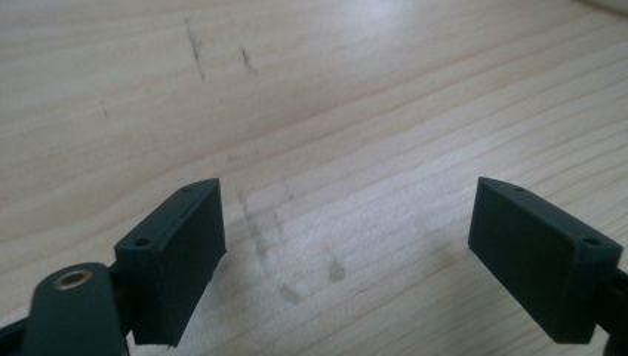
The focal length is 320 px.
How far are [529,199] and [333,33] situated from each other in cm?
11.9

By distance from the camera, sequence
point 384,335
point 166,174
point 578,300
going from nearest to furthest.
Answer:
point 578,300 < point 384,335 < point 166,174

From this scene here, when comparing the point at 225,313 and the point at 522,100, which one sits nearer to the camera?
the point at 225,313

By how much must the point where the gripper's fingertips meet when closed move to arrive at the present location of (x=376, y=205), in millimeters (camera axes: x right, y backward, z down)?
(15, -11, 3)

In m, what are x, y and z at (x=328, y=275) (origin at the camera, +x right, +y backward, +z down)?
(0.005, -0.114, 0.034)

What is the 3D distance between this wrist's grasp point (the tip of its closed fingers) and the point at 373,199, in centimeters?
1.8

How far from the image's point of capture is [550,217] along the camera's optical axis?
0.072 meters

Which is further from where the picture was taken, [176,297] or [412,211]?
[412,211]

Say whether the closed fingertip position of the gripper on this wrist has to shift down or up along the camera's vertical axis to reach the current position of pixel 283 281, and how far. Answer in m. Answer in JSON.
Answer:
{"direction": "down", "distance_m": 0.029}

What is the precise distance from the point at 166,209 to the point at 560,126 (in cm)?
15.4

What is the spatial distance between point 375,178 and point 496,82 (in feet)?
0.247

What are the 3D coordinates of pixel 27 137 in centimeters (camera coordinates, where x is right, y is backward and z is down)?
(-12.3, -13.6, -1.8)

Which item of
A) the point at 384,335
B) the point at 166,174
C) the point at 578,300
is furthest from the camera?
the point at 166,174

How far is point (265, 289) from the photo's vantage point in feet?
0.367

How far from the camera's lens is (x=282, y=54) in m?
0.153

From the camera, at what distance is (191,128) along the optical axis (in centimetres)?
13.9

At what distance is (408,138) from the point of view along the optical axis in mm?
137

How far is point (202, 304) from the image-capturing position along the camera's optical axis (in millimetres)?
110

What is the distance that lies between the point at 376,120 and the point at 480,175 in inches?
1.88

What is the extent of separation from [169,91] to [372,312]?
4.91 inches

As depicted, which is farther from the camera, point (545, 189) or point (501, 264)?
point (545, 189)

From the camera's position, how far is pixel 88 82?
0.148 metres

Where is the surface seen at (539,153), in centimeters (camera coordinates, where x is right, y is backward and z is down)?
(9.2, -13.0, -1.0)

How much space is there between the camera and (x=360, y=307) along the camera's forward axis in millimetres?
110

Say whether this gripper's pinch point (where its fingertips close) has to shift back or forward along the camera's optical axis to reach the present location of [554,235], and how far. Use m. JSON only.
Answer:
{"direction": "back", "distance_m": 0.045}

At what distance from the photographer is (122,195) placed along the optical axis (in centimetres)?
12.6

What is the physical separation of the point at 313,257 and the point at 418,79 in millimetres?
95
